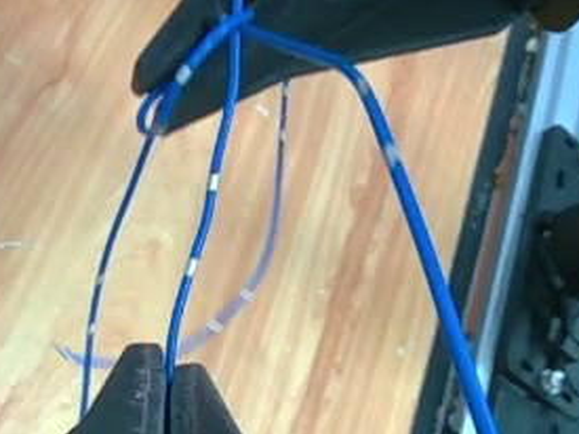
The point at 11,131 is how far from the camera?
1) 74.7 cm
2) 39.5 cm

2

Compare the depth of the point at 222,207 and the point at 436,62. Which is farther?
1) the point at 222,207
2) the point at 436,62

2

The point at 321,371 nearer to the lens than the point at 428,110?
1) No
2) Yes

2

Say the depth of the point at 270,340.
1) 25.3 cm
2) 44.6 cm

2

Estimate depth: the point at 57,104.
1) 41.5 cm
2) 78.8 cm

1

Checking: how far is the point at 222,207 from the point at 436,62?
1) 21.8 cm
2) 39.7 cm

1

